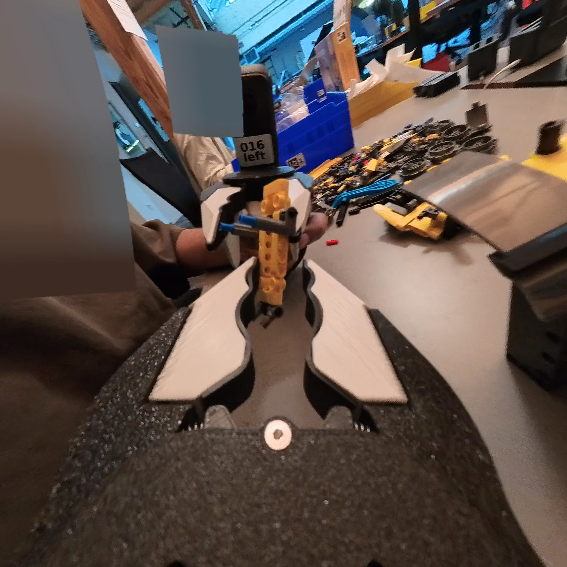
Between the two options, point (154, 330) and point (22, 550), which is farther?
point (154, 330)

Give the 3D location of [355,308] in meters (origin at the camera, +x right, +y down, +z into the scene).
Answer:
(0.029, 0.010, 0.095)

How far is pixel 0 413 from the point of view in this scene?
0.498 feet

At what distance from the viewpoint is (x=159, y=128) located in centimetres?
492.5

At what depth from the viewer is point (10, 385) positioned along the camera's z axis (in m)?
0.165

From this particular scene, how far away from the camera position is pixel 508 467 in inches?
4.40

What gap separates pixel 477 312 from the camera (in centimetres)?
16.7

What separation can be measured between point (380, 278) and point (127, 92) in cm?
612.3

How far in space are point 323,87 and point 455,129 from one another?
1.698 m

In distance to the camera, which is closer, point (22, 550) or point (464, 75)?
point (22, 550)

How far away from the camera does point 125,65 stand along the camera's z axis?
140.5 cm

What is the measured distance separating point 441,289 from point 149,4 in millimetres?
6804

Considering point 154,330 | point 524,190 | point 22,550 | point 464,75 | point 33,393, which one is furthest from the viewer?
point 464,75

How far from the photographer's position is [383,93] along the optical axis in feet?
2.180

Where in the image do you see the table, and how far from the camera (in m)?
(398, 291), 0.211 m

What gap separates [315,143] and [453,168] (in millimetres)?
529

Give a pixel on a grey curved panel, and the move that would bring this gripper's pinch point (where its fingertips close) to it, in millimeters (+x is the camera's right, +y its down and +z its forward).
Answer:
[491, 190], offset (58, -11, -87)

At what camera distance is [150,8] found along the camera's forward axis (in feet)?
13.864

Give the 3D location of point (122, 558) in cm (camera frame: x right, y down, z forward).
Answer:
(-2.5, 4.3, 3.7)
